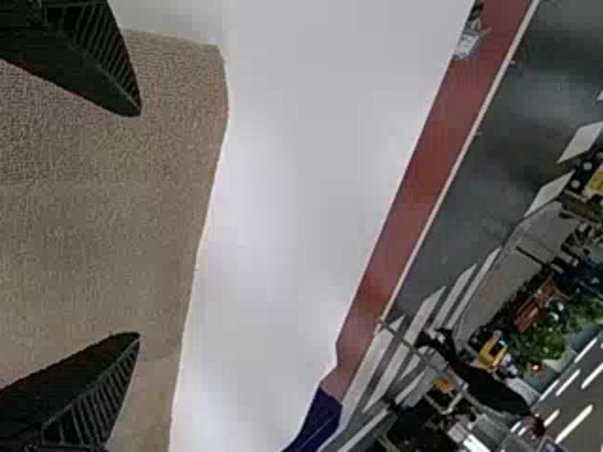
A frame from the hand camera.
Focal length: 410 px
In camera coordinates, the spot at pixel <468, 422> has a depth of 820.5 centimetres.
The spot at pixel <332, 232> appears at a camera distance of 53.5 centimetres.
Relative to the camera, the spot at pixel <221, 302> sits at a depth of 45.0 centimetres.
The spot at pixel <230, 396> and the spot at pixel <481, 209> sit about 410.2 centimetres from each other.
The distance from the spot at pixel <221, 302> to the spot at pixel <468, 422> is 935.6 centimetres.
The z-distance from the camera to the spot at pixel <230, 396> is 59.5 centimetres.
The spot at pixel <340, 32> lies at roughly 35.2 centimetres from the camera.
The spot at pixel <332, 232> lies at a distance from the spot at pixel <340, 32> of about 25.5 centimetres.
